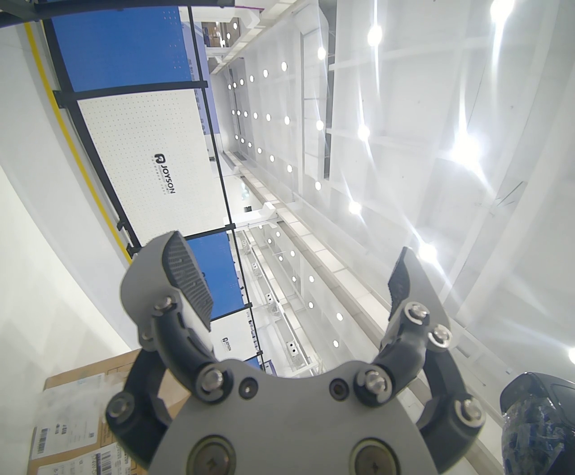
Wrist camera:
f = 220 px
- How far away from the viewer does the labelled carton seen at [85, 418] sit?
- About 0.26 m.
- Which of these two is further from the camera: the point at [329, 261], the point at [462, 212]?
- The point at [329, 261].
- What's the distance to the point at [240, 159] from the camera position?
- About 9.44 m.
